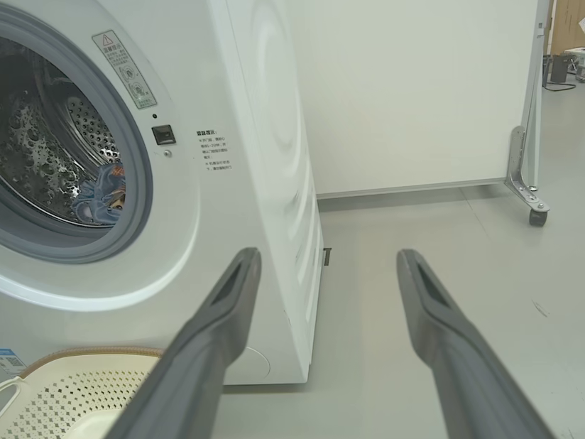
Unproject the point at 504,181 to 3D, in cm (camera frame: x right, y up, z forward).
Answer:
(61.0, 11.0, 98.3)

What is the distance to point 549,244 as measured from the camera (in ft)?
2.60

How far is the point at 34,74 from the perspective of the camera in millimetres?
651

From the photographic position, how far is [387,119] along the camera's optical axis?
914 millimetres

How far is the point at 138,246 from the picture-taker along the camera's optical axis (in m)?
0.46

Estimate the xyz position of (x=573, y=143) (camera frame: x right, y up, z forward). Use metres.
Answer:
(1.060, 0.290, 1.261)

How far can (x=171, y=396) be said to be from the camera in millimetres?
61

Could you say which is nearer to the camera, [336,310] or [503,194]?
[336,310]

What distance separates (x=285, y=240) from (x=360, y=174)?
585 millimetres

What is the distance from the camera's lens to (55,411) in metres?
0.56

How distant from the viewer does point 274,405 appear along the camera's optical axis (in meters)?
0.57

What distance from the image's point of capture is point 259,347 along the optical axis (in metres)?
0.52

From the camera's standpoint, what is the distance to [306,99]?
909 millimetres

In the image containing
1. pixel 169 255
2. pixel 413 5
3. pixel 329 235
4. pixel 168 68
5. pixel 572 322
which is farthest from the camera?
pixel 329 235

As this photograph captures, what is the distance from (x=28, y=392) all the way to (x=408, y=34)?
985 millimetres

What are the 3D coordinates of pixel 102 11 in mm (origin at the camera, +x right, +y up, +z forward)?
(-167, 183, 317)

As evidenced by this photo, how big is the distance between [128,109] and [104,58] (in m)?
0.05

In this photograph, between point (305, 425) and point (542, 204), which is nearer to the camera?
point (305, 425)

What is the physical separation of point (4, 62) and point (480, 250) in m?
0.98

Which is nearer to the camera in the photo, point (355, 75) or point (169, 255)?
point (169, 255)

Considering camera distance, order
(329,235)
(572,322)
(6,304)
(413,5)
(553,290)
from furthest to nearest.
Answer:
1. (329,235)
2. (413,5)
3. (553,290)
4. (572,322)
5. (6,304)

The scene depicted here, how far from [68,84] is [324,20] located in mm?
548

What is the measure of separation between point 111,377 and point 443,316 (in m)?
0.63
